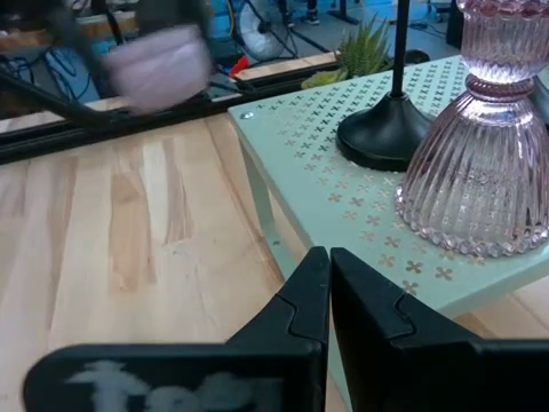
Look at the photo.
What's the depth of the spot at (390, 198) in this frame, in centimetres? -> 18.3 centimetres
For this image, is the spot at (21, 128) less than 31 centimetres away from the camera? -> nope
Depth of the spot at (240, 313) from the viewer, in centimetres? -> 30.6 centimetres
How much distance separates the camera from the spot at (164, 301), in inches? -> 12.8 inches
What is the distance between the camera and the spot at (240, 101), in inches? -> 24.6 inches
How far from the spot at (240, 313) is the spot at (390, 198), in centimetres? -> 17.5 centimetres
